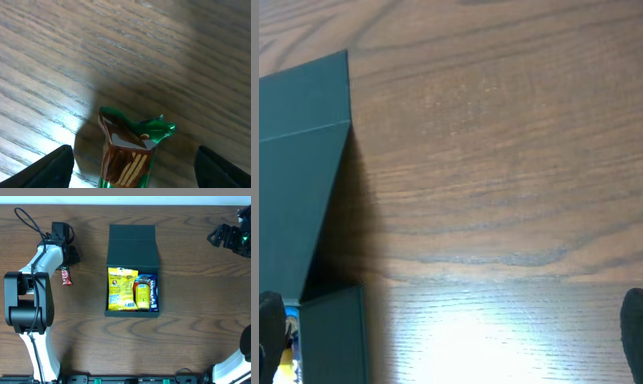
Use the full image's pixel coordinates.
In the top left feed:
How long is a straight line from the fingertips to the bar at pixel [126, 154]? approx. 1.8 cm
